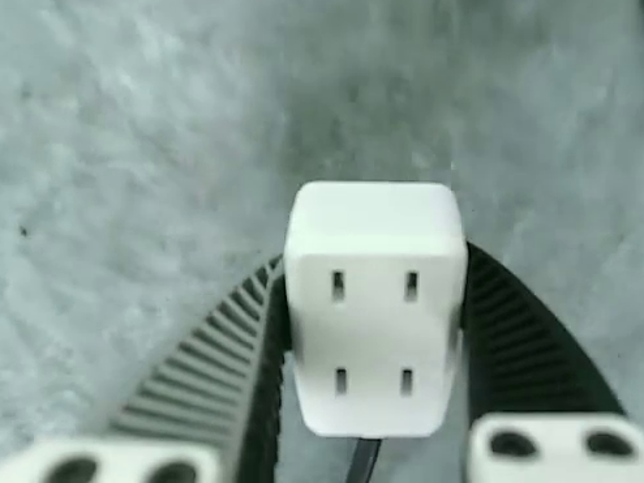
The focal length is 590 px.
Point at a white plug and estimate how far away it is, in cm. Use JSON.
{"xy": [376, 251], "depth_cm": 11.4}
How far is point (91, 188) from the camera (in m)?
0.135
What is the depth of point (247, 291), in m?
0.120
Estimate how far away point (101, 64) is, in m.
0.125
